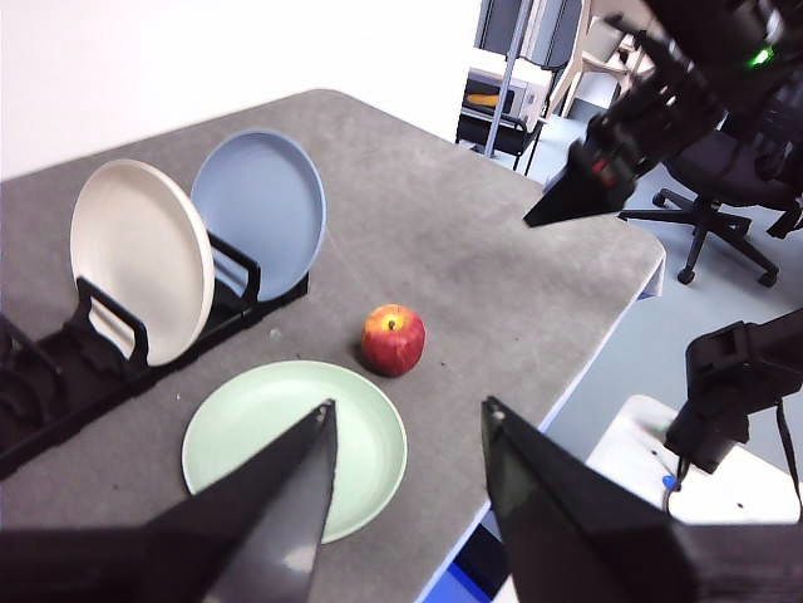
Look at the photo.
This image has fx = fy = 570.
What's the apple at column 393, row 339's width? Tell me briefly. Maybe 6.9 cm.
Does the office chair at column 728, row 189 or the green plate at column 257, row 411 sit farther from the camera? Tell me briefly. The office chair, I'd say.
